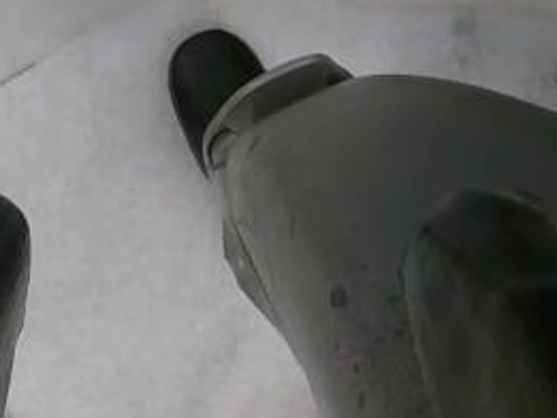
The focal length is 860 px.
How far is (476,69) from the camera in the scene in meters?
0.594

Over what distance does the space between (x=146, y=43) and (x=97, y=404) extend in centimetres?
25.1

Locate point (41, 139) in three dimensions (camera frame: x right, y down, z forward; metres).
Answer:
(-0.158, -0.047, 0.557)

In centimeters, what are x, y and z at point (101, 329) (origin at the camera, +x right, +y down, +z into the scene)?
(-12.2, 8.3, 58.1)

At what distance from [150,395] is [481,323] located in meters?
0.531

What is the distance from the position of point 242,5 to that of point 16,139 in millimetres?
175

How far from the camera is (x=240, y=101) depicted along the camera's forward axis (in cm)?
43.3

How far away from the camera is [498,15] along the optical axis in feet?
1.939

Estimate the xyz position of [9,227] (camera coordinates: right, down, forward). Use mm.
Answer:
(-30, 2, 91)

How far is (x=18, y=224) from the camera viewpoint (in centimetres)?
9.4

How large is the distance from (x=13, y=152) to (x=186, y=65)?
13.0 centimetres

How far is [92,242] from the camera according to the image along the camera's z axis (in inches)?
22.50

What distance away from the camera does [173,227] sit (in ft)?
1.898

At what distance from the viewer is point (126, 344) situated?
58.5 cm

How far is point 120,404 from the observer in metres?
0.590

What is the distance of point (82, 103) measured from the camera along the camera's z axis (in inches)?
21.96

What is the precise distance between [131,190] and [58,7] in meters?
0.131
